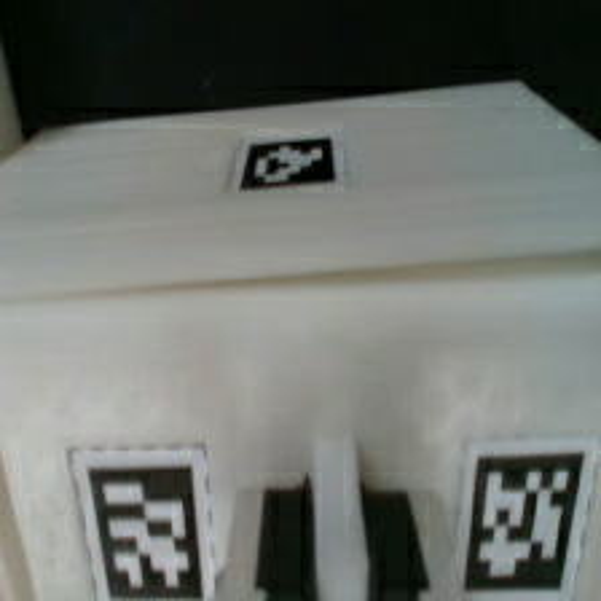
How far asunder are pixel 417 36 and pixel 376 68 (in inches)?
0.46

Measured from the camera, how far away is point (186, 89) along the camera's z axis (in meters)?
0.12

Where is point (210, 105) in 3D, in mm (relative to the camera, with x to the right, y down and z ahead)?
(-27, -31, 122)

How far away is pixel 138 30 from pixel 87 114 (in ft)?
0.07

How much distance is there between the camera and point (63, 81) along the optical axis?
12.0 cm

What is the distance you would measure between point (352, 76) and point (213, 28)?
0.04 metres

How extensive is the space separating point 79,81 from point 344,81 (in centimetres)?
7.5

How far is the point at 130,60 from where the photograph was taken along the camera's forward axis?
118 millimetres

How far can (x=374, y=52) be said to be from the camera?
0.12 meters

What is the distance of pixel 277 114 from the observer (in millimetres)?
119

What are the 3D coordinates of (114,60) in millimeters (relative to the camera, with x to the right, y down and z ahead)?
(-53, -37, 118)

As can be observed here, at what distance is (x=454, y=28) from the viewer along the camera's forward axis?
4.56 inches

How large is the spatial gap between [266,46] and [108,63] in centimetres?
4.4

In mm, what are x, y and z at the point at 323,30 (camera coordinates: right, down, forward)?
(5, -41, 116)

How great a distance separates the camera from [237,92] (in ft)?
0.40

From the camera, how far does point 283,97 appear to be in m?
0.12

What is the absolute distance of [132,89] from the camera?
4.74 inches
